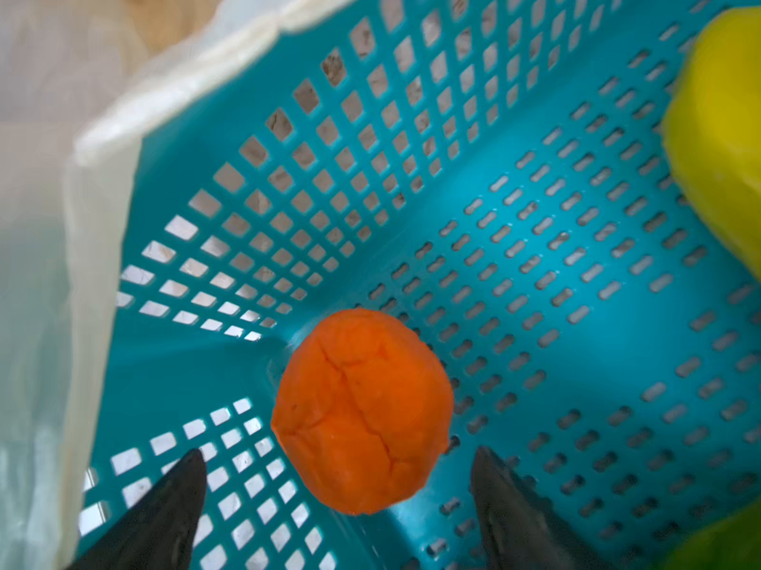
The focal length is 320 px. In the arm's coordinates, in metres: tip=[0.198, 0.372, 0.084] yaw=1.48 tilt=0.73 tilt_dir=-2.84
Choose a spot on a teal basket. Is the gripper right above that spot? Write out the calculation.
Teal basket: pixel (424, 169)
Where the gripper would land: (348, 452)
Gap right in the picture ≈ 0.029 m
Gap up in the picture ≈ 0.105 m
Picture right, in the arm's axes = (cos(yaw), sin(yaw)) = (cos(1.48), sin(1.48)) = (0.091, 0.996)
Picture up, in the arm's axes = (-sin(yaw), cos(yaw)) = (-0.996, 0.091)
Move = gap right × picture right + gap up × picture up = 0.029 × (0.091, 0.996) + 0.105 × (-0.996, 0.091) = (-0.102, 0.038) m
Target = tip + move = (0.198, 0.372) + (-0.102, 0.038) = (0.096, 0.410) m
Distance to move = √((-0.102)² + 0.038²) = 0.109 m
Lined up (within 0.02 m)? 0.109 ≥ 0.02, so no
